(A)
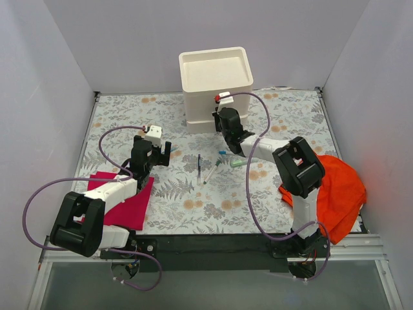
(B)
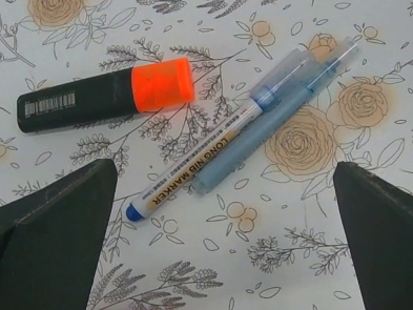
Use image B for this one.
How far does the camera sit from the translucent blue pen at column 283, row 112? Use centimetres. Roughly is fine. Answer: About 22 centimeters
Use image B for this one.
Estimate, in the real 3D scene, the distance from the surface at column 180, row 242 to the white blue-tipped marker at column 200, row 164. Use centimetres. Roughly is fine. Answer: About 4 centimeters
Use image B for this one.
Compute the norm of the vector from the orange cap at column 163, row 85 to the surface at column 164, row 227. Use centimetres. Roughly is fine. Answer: About 8 centimeters
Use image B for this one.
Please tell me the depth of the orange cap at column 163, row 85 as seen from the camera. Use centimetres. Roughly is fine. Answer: About 23 centimeters
